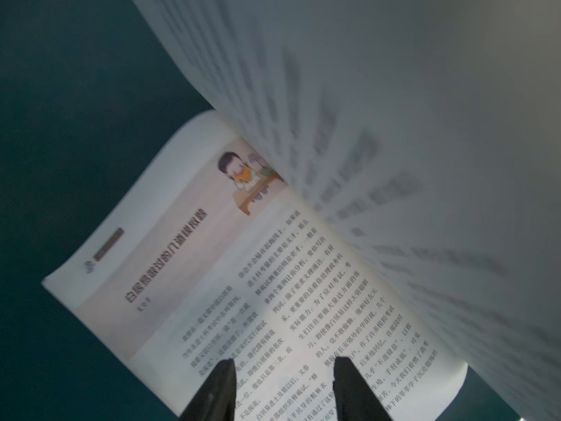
(1) Along the viewing direction, how far away is the surface at column 159, row 211? (Unit: mm) No need to be exact. Number only.
Solution: 156
(2) closer one? the surface at column 363, row 386 / the surface at column 301, row 320
Solution: surface at column 363, row 386
(3) Estimate depth: the surface at column 338, row 300. (Unit: mm) No need to be exact. Number only.
Solution: 158
(4) What is the distance between the camera and the surface at column 254, row 204? (Unit: mm) No need to be exact. Number only.
Solution: 153
(5) For this image, determine the depth of the surface at column 167, row 241. (Unit: mm) No need to be exact. Number only.
Solution: 154
(6) Depth to the surface at column 236, row 283, please. (Unit: mm) No need to be exact. Number only.
Solution: 155
